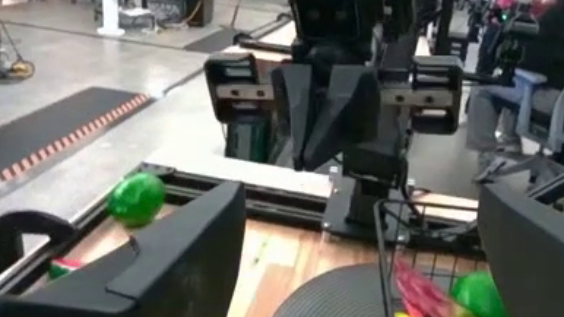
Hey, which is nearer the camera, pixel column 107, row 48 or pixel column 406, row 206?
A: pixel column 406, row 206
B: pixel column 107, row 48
A
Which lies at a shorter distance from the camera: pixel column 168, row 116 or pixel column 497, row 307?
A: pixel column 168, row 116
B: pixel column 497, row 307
B
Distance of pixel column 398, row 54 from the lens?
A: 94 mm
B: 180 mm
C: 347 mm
C
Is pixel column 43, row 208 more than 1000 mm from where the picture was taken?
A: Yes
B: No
A
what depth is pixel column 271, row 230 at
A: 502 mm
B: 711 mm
B
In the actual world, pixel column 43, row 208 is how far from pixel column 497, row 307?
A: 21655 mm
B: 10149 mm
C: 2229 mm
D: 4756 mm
C
